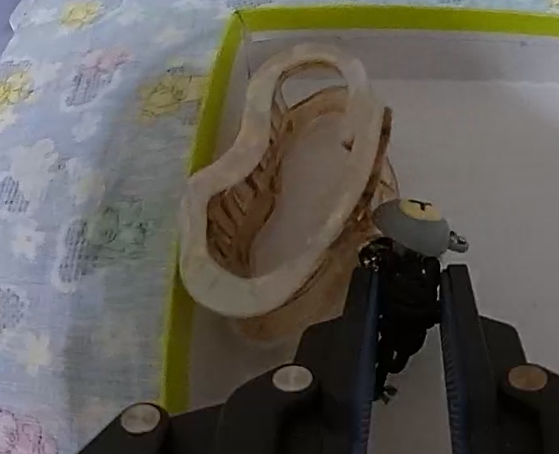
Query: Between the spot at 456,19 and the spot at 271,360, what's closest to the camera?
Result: the spot at 271,360
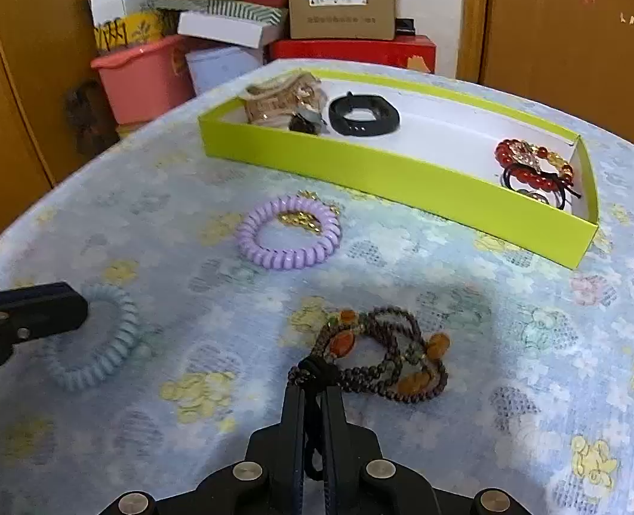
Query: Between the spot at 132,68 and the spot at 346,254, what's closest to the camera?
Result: the spot at 346,254
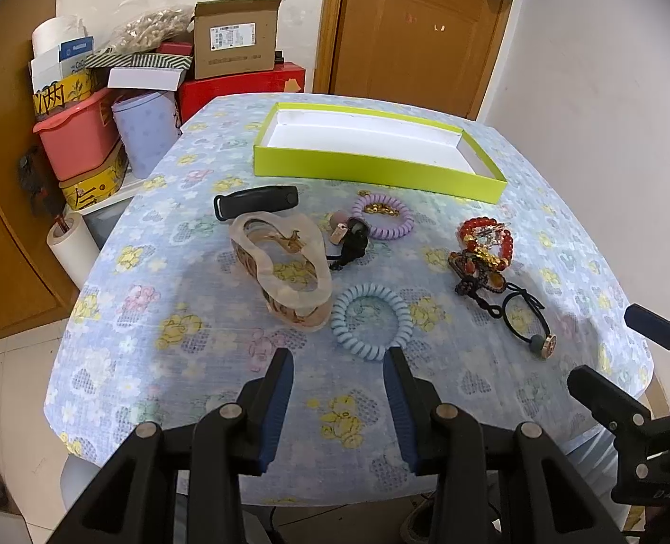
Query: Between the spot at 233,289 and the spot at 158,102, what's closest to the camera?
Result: the spot at 233,289
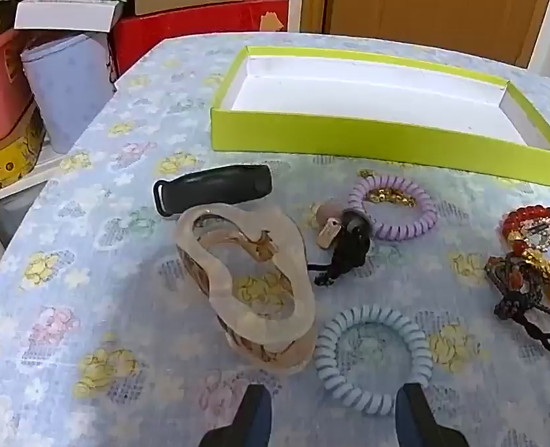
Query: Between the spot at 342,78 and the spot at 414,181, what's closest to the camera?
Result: the spot at 414,181
